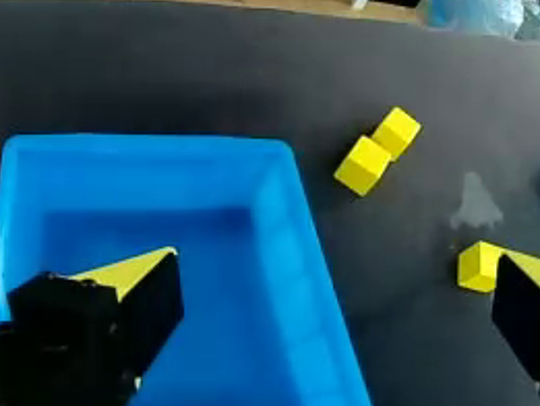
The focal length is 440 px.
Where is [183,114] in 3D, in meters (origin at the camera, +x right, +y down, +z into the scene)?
(-0.070, -0.067, 0.338)

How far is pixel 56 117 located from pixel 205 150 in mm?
142

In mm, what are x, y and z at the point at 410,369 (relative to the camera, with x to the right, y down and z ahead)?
(94, 124, 287)

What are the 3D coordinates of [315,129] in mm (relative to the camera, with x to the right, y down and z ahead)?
(39, -63, 370)

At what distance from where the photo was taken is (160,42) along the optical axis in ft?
1.200

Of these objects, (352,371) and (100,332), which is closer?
(100,332)

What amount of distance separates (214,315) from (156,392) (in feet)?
0.208

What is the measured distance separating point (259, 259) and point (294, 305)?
4.9cm

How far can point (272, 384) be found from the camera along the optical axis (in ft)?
0.852

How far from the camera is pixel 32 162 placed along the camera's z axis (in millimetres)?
218

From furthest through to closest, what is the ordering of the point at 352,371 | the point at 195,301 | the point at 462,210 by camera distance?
the point at 462,210, the point at 195,301, the point at 352,371

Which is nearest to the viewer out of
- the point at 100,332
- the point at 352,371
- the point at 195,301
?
the point at 100,332

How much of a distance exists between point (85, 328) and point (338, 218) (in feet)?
0.900

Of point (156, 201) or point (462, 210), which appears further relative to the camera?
point (462, 210)

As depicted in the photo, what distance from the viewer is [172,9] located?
1.279 ft

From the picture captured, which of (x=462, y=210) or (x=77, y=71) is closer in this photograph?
(x=77, y=71)

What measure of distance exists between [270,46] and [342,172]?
0.153 m

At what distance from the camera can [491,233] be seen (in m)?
0.369

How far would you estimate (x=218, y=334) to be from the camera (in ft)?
0.873

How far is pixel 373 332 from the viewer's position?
0.968ft

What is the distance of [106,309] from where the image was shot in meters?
0.079

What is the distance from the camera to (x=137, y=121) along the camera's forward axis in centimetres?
32.3

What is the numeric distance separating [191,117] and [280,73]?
4.06 inches
